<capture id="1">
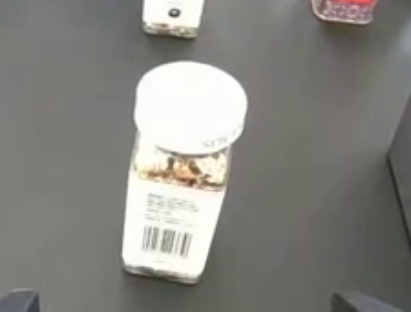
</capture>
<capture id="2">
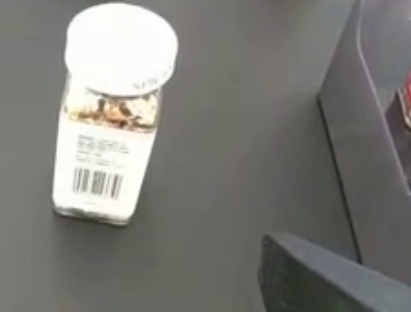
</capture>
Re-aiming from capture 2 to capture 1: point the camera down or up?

up

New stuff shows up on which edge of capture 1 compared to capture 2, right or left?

left

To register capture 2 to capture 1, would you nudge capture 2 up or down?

down

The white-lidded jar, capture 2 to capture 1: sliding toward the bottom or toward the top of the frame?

toward the bottom

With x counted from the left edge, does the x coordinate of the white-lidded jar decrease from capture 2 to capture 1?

no

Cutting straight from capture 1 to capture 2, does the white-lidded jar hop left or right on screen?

left

